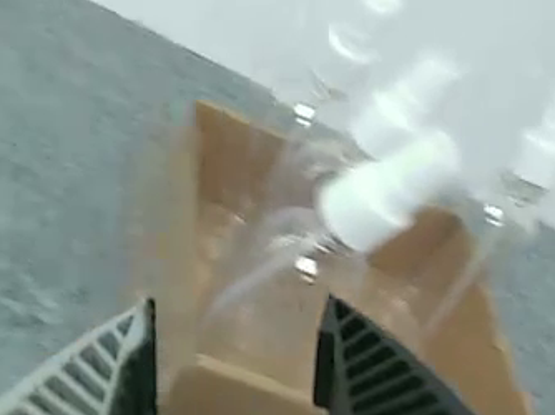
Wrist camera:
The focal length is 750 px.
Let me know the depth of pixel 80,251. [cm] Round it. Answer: 31 centimeters
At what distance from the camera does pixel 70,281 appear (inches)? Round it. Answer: 11 inches
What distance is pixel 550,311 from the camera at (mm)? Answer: 469 millimeters
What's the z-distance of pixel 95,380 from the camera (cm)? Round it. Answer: 11 centimeters
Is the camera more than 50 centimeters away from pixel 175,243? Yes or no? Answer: no
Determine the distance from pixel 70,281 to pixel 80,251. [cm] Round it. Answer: 2 centimeters
